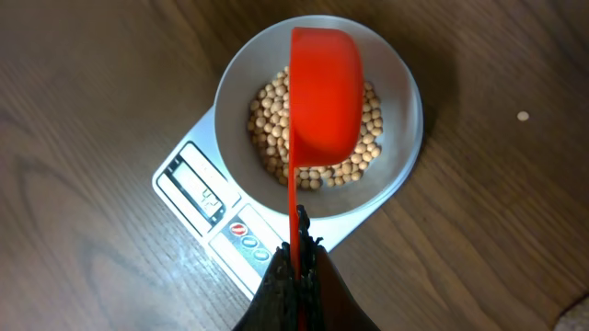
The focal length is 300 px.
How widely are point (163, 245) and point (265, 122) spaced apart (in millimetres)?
167

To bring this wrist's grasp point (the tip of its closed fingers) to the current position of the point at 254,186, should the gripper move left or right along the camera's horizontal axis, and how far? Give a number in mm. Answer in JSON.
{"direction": "left", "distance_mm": 23}

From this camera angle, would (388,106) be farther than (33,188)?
No

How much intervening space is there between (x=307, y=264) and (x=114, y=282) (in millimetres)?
296

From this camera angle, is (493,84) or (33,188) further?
(33,188)

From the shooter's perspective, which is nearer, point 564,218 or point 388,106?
point 388,106

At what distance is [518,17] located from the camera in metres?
0.228

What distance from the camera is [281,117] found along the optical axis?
211mm

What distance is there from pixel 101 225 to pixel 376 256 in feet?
0.876

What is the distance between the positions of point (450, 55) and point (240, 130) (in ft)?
0.581

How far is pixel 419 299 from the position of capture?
0.803 ft

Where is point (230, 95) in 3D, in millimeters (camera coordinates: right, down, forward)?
(-39, -44, 191)

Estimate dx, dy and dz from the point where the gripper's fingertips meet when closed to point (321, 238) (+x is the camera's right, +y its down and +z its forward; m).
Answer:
(0.024, 0.024, 0.139)

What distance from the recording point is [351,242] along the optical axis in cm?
25.4

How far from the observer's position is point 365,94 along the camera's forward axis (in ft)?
0.674

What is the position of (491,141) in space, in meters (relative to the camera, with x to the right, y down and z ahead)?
(0.157, -0.018, 0.233)

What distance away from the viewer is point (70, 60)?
300 mm

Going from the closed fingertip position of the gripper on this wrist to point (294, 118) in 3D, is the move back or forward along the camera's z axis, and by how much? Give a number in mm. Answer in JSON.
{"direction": "forward", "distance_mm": 19}

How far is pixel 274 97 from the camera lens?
21.2cm

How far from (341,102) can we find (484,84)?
0.182 m

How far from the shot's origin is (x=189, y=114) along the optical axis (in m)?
0.278

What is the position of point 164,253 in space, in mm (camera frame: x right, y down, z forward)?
(-122, 86, 286)

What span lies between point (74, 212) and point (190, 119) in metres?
0.160

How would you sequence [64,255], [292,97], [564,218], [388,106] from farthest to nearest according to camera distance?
1. [64,255]
2. [564,218]
3. [388,106]
4. [292,97]

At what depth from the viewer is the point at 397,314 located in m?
0.248

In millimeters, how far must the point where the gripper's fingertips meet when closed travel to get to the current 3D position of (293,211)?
19

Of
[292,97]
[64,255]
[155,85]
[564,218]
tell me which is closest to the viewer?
[292,97]
